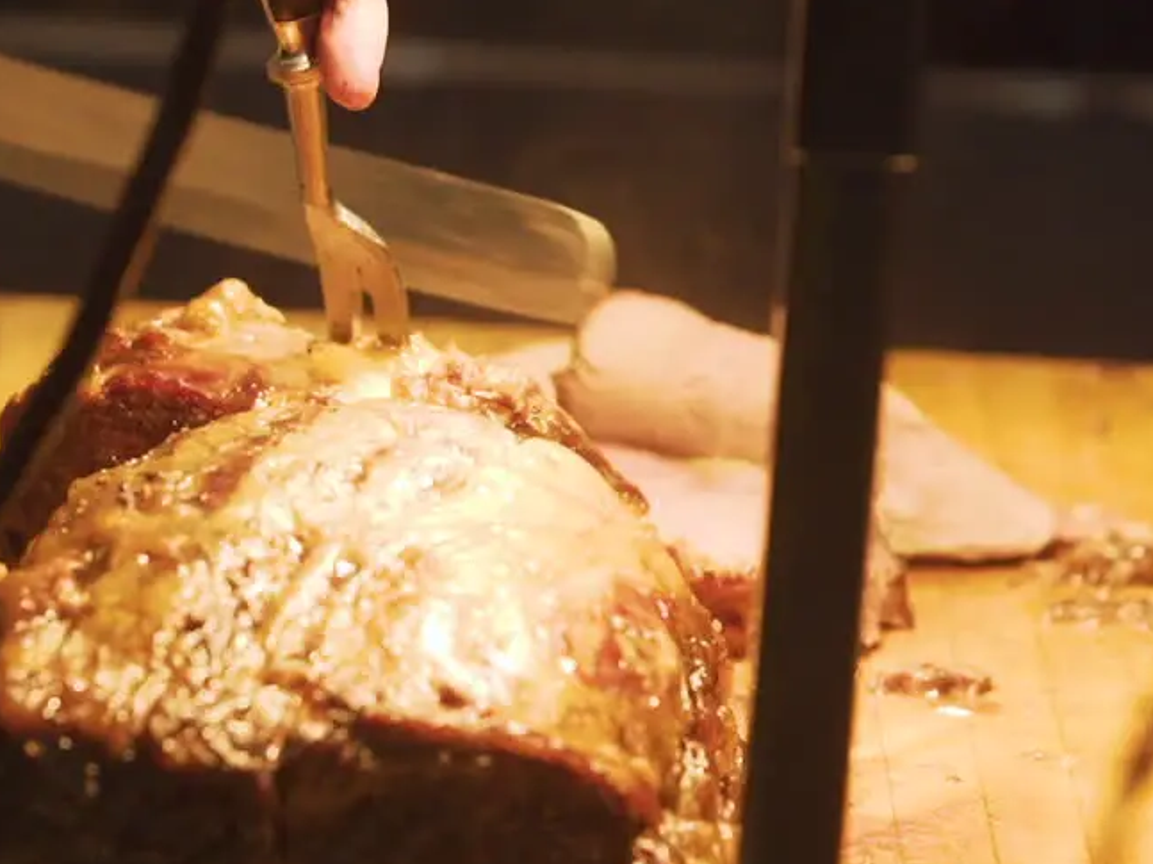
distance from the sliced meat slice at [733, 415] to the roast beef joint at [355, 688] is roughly 37.6cm
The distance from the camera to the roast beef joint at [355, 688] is 95.5cm.
